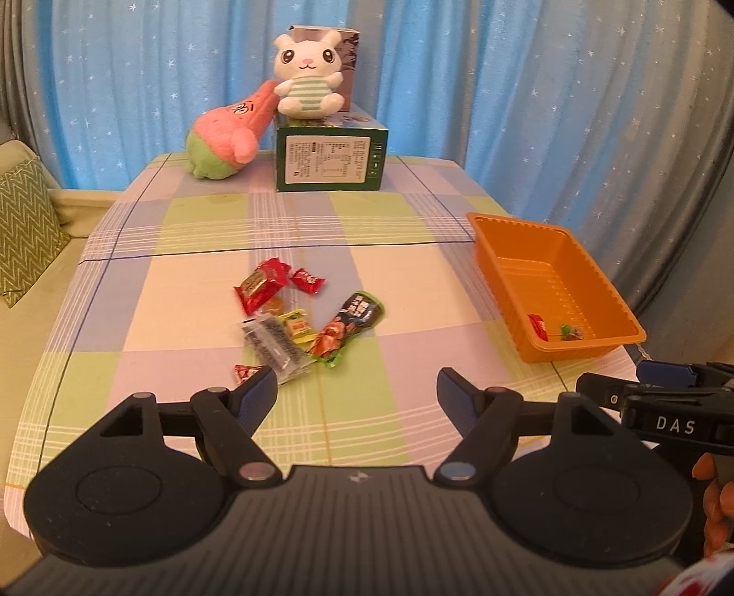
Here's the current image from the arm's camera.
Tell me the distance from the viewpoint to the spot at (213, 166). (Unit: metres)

0.589 m

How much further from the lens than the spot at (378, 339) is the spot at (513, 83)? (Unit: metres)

0.381 m

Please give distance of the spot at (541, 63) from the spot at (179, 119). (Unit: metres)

1.059 m

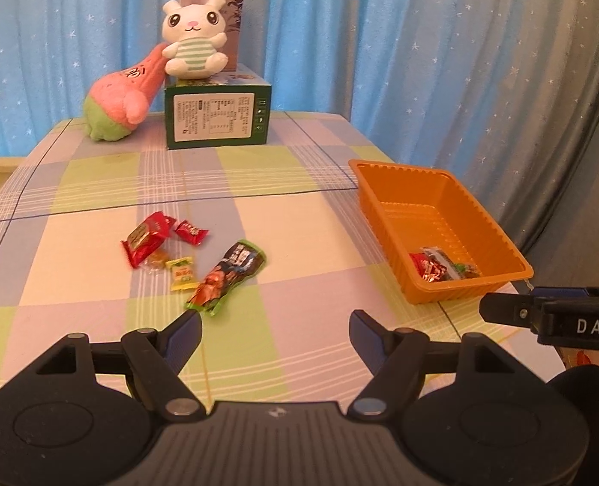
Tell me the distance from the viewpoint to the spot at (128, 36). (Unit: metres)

0.701 m

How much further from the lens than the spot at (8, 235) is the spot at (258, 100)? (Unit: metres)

0.243 m

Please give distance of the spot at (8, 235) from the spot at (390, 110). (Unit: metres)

1.030 m

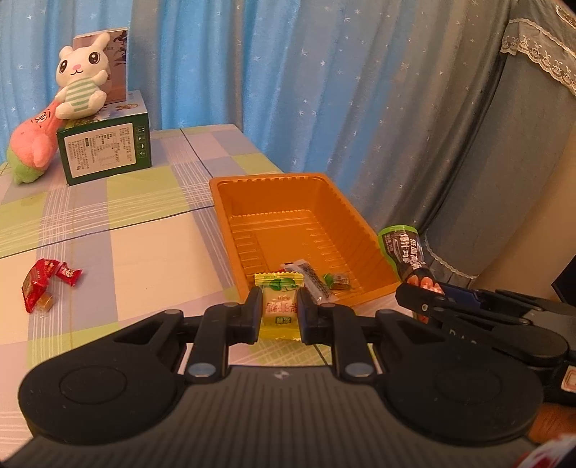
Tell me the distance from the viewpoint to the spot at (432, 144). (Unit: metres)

1.050 m

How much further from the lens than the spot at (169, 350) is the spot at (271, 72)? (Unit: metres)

0.695 m

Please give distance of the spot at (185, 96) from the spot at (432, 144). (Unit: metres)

1.046 m

